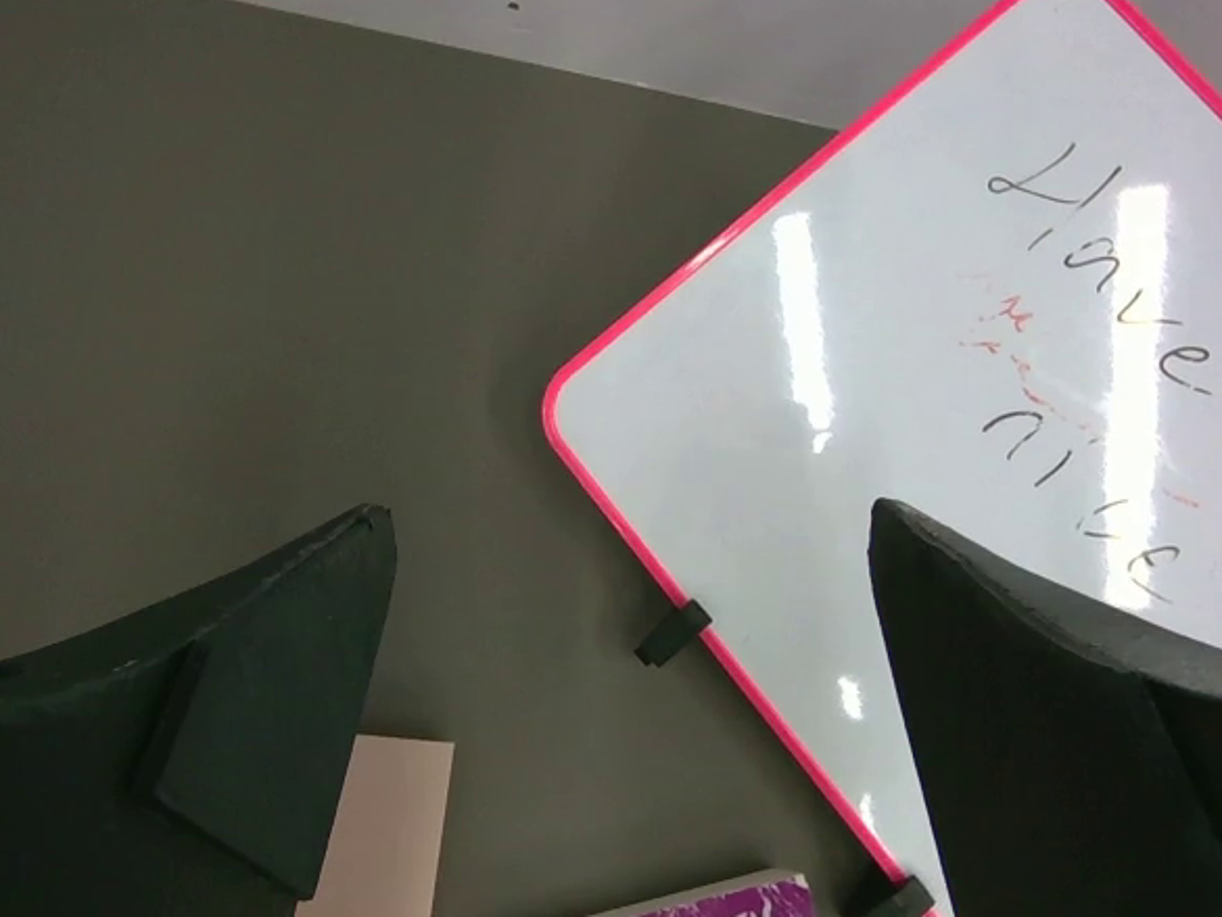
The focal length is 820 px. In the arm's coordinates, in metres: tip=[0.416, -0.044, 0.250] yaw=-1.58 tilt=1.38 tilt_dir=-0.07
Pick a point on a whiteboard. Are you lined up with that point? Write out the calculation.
Whiteboard: pixel (995, 316)
Going straight down, the gripper lands at: (470, 710)
Offset right in the picture ≈ 0.181 m
Offset up in the picture ≈ 0.143 m
Picture right, in the arm's axes = (cos(yaw), sin(yaw)) = (cos(-1.58), sin(-1.58)) = (-0.009, -1.000)
Picture up, in the arm's axes = (-sin(yaw), cos(yaw)) = (1.000, -0.009)
Move = offset right · picture right + offset up · picture up = 0.181 · (-0.009, -1.000) + 0.143 · (1.000, -0.009) = (0.141, -0.182) m
New position = tip + move = (0.416, -0.044) + (0.141, -0.182) = (0.557, -0.226) m
Distance to move = √(0.141² + (-0.182)²) = 0.230 m
Lined up (within 0.02 m)? 0.230 ≥ 0.02, so no
